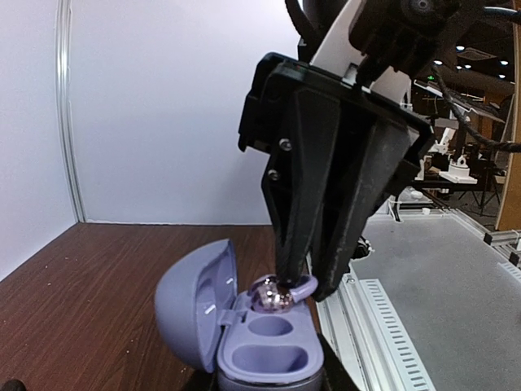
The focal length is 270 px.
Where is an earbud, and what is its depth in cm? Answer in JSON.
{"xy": [272, 297], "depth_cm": 8.5}
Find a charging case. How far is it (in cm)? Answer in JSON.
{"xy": [208, 325], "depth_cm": 6.6}
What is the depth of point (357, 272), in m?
0.510
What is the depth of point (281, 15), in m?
0.614
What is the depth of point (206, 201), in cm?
78.6
